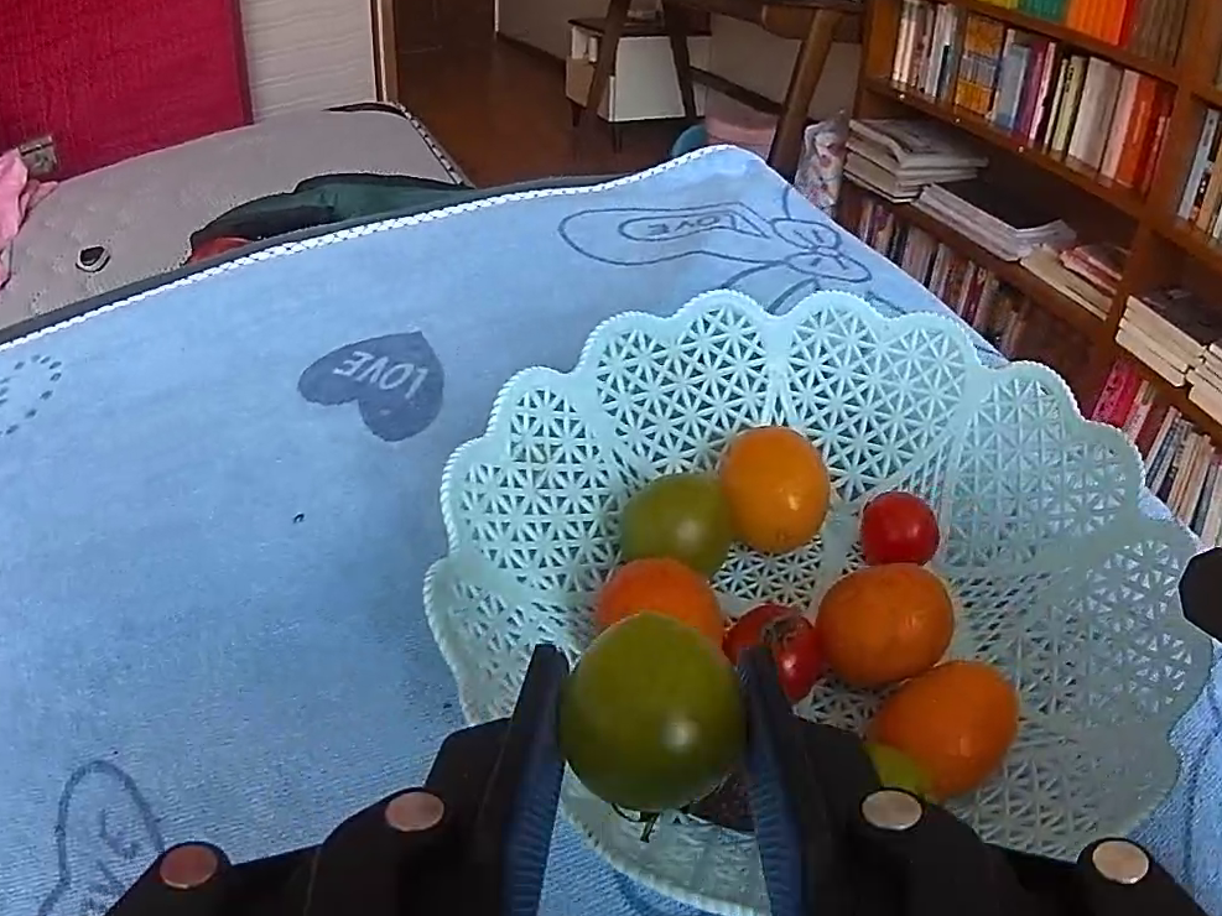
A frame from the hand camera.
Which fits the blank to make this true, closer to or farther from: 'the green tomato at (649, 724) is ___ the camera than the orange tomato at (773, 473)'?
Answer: closer to
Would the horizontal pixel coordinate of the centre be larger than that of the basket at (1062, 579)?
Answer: no
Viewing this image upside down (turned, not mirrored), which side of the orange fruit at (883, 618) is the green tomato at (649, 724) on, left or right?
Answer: right
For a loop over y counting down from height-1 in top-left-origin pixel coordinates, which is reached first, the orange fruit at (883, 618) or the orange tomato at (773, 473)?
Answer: the orange fruit
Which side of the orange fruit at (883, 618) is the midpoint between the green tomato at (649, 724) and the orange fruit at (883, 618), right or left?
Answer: left
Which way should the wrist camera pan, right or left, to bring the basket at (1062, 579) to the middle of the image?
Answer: right
